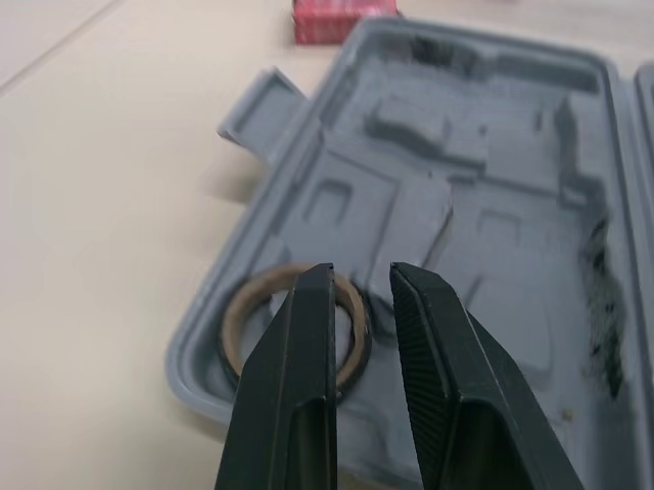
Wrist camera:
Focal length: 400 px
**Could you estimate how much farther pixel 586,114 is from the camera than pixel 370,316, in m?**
around 0.056 meters

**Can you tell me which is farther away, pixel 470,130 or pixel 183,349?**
pixel 470,130

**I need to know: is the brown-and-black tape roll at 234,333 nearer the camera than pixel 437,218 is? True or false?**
true

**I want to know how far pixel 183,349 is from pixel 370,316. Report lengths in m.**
around 0.054 meters

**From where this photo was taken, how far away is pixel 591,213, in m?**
around 0.145 meters

